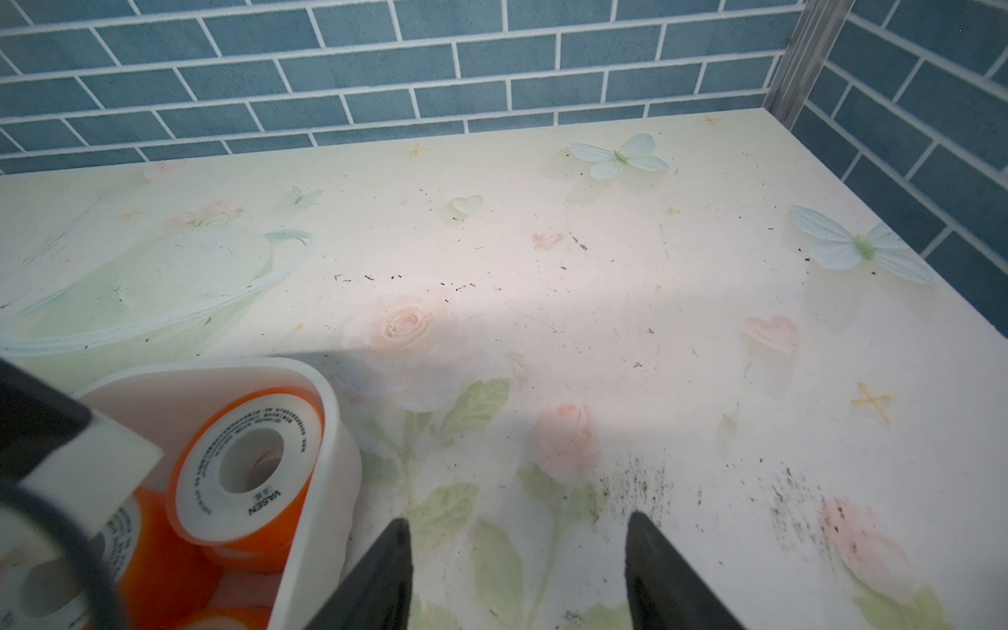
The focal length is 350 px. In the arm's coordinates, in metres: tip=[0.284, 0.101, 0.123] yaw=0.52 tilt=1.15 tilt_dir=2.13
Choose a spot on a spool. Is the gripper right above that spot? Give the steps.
Spool: pixel (247, 462)
Where the gripper would land: (530, 581)
Gap right in the picture ≈ -0.148 m
Gap up in the picture ≈ 0.044 m
Picture right, in the arm's axes = (cos(yaw), sin(yaw)) = (cos(0.52), sin(0.52)) = (0.868, 0.497)
Picture up, in the arm's axes = (-sin(yaw), cos(yaw)) = (-0.497, 0.868)
Move = gap right * picture right + gap up * picture up = -0.148 * (0.868, 0.497) + 0.044 * (-0.497, 0.868) = (-0.150, -0.035) m
Goal = tip + move = (0.284, 0.101) + (-0.150, -0.035) = (0.134, 0.066) m
Length of the move = sqrt((-0.150)^2 + (-0.035)^2) = 0.154 m
Lined up (within 0.02 m)? 0.154 >= 0.02, so no
